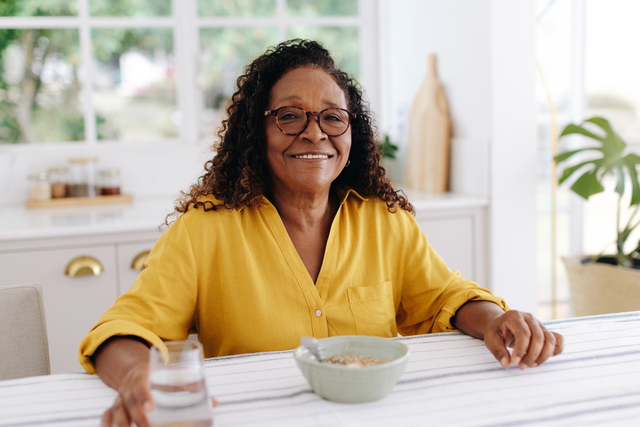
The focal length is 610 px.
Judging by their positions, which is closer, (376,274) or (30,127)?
(376,274)

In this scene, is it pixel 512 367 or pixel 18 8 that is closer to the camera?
pixel 512 367

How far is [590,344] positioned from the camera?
1.11 meters

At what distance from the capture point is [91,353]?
101cm

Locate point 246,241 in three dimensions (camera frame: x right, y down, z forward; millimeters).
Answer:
(-158, 59, 1314)

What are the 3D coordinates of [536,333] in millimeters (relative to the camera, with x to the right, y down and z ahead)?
(370, 206, 1044)

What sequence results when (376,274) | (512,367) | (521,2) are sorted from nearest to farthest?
(512,367) → (376,274) → (521,2)

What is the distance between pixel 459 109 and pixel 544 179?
2.61 feet

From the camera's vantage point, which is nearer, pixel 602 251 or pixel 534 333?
pixel 534 333

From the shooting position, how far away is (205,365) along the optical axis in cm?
103

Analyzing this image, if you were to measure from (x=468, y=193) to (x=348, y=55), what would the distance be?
3.53 ft

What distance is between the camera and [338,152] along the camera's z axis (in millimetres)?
1399

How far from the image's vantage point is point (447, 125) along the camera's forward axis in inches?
104

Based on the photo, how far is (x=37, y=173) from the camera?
264 cm

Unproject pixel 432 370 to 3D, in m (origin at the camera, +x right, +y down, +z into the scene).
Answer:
(0.18, 0.26, 0.99)

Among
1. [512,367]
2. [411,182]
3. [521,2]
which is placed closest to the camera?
[512,367]

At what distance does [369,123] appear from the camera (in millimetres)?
1569

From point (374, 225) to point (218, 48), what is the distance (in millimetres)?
1823

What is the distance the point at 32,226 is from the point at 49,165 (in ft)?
2.56

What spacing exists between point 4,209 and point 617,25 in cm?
293

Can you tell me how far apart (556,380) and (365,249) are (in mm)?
556

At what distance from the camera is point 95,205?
8.45 feet

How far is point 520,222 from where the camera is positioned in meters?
2.46
